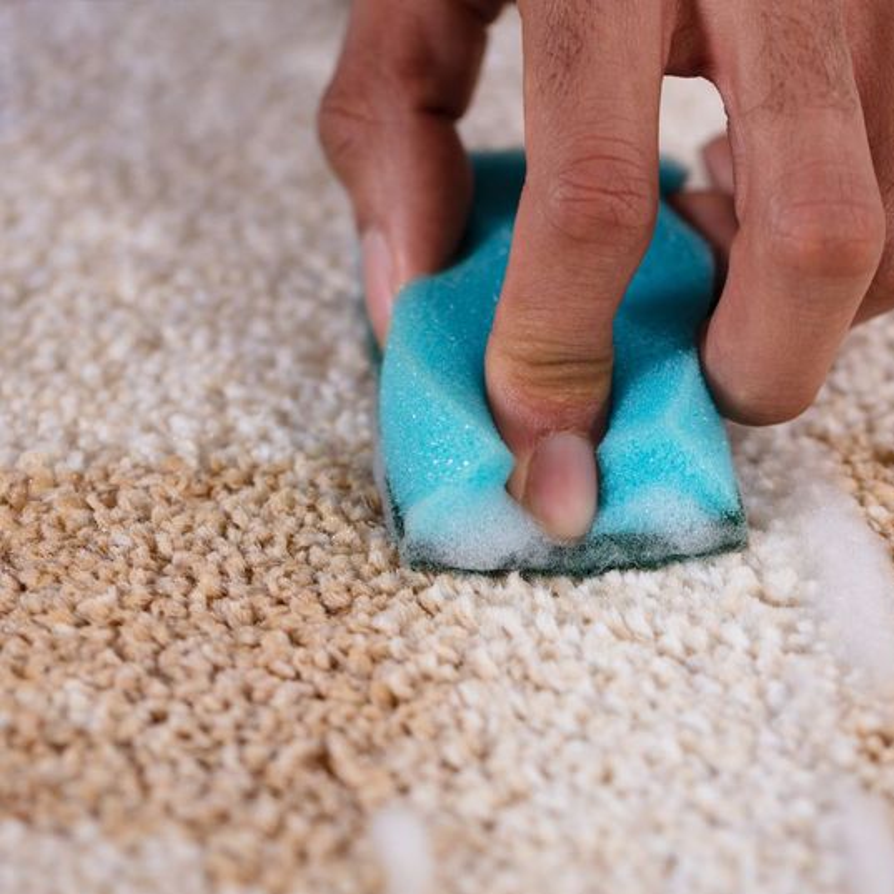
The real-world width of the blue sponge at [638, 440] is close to 6.3 cm.
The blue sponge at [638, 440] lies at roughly 35.2 cm from the camera.
